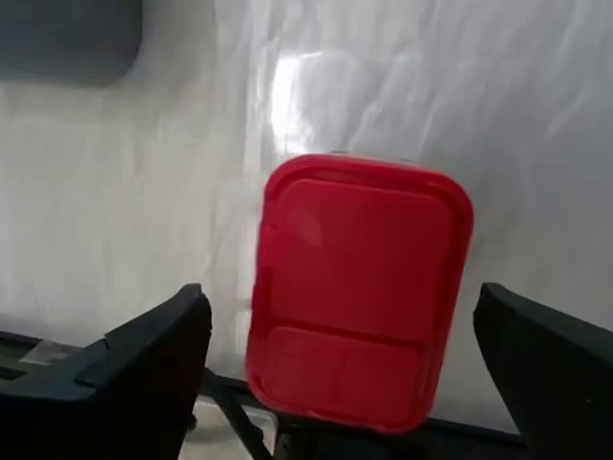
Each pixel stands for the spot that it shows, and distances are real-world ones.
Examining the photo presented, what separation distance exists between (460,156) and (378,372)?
0.099m

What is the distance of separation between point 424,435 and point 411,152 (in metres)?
0.128

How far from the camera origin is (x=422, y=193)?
95 millimetres

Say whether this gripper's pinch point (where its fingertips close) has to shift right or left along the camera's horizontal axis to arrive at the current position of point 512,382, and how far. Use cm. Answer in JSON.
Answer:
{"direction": "right", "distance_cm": 3.6}

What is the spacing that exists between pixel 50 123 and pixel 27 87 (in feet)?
0.061

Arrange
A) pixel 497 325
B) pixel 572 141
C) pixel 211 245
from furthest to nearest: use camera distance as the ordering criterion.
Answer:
pixel 211 245
pixel 572 141
pixel 497 325

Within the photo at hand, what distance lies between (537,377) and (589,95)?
0.123m

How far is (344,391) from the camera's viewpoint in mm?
106

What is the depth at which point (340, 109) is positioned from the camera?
16.9cm

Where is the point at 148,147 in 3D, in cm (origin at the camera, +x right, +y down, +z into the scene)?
(-7.1, -3.7, 18.5)

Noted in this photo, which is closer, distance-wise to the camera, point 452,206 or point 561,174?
point 452,206

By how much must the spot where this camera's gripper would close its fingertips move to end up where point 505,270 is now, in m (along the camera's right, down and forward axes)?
(0.074, -0.003, 0.063)

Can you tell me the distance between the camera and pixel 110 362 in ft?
0.212

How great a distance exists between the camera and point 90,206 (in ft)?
0.641

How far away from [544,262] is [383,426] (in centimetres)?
10.6

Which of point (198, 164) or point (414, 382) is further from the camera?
point (198, 164)

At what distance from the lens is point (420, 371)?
10.3 centimetres

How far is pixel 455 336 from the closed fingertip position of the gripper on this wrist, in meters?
0.096

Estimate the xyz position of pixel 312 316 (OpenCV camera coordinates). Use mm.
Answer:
(1, 22, 104)

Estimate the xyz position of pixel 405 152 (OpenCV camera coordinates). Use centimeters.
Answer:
(4.0, -3.1, 16.8)

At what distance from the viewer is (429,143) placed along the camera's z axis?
16.6 cm

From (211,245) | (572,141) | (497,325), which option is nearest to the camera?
(497,325)

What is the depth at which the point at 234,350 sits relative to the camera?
0.200 meters

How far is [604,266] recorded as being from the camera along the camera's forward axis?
16.6 cm

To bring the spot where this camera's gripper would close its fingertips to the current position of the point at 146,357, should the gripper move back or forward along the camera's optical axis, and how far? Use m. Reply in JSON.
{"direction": "back", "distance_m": 0.039}

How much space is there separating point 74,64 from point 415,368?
0.175m

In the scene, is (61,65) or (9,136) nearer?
(61,65)
